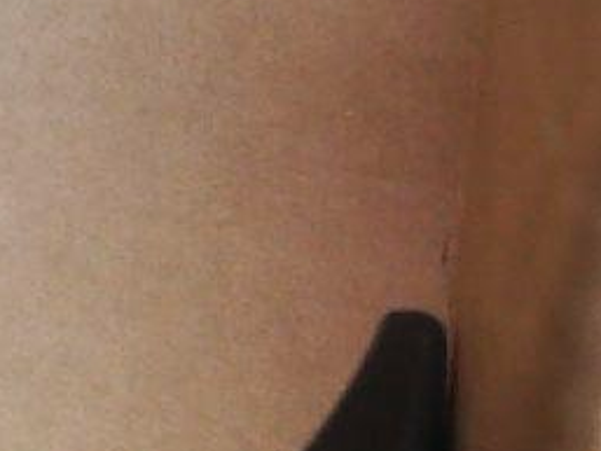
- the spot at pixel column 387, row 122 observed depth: 0.182 m
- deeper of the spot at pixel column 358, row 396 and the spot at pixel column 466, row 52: the spot at pixel column 466, row 52
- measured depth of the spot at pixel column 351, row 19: 0.178 m
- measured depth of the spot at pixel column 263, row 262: 0.196 m
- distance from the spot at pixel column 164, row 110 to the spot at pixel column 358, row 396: 0.099 m
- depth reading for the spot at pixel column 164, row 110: 0.191 m
